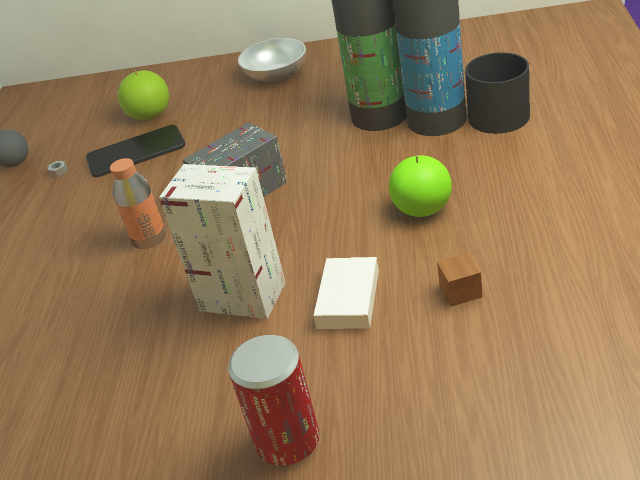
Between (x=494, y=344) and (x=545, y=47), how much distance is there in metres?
0.67

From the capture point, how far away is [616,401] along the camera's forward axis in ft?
2.68

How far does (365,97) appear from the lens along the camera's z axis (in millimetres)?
1236

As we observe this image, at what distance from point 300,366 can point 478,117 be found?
578 millimetres

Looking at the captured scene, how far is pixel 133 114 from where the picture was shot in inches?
54.49

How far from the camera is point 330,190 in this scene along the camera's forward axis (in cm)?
116.9

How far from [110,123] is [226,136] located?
1.130 feet

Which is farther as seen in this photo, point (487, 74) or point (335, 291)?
point (487, 74)

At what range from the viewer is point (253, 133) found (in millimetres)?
1169

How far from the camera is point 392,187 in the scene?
106.4cm

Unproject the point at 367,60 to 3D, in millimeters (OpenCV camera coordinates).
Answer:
(67, -255, 1196)

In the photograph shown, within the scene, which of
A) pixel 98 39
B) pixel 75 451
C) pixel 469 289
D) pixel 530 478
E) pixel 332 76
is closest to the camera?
pixel 530 478

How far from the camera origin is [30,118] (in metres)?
1.50

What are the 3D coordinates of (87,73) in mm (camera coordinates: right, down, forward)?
(-441, -316, 1598)

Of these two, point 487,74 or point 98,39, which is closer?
point 487,74

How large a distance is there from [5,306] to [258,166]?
14.89 inches

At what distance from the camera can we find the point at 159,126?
1.39m
